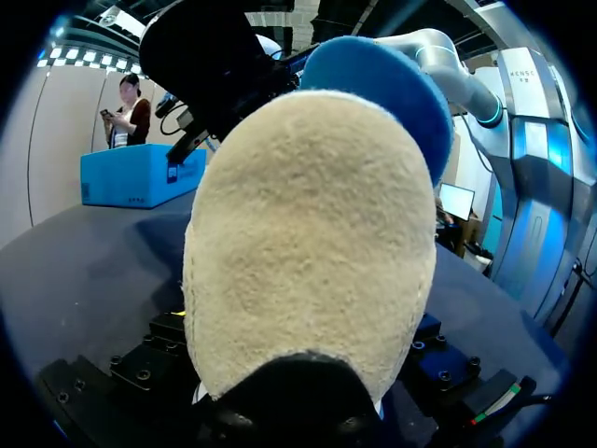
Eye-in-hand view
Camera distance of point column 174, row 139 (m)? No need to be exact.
2.01 m
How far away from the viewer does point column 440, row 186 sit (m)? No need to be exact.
2.09 m
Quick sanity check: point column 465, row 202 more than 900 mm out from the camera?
Yes
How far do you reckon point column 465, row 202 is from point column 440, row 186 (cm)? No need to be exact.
47 cm
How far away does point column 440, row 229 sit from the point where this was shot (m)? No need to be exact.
1.72 m
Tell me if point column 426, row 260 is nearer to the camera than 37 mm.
No
